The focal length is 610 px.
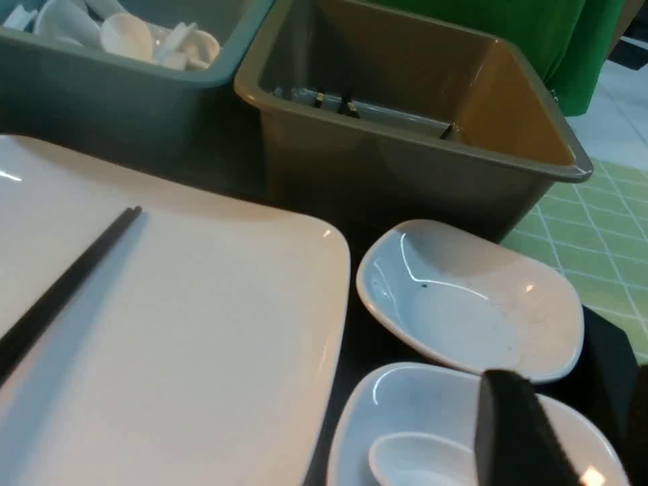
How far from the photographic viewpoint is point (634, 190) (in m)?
0.593

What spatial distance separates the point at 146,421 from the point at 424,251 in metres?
0.192

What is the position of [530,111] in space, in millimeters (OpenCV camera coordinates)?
(156, -100, 460)

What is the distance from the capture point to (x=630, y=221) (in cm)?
53.1

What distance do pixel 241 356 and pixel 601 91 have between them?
77.6 centimetres

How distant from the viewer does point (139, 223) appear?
37.4cm

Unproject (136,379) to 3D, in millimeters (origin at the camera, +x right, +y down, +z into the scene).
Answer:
(-85, 62, 282)

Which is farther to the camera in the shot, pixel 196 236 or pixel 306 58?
pixel 306 58

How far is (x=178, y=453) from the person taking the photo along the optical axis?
0.829 feet

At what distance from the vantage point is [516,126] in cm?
47.4

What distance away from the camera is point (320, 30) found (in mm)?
598

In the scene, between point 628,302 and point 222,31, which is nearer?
point 628,302

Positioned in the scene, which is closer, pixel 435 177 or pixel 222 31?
pixel 435 177

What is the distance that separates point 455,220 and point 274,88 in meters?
0.172

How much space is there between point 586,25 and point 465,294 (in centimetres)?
39.8

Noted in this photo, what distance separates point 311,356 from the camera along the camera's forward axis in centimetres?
30.4

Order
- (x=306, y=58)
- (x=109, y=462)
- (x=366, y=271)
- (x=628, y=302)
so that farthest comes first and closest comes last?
(x=306, y=58) → (x=628, y=302) → (x=366, y=271) → (x=109, y=462)

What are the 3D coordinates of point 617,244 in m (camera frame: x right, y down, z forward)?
(0.240, 0.001, 0.491)

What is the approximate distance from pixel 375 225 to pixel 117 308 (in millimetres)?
176

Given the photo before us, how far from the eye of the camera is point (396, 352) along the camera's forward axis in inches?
12.56

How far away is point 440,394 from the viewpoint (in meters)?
0.274

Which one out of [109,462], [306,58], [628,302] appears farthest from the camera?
[306,58]

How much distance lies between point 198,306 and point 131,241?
65 millimetres
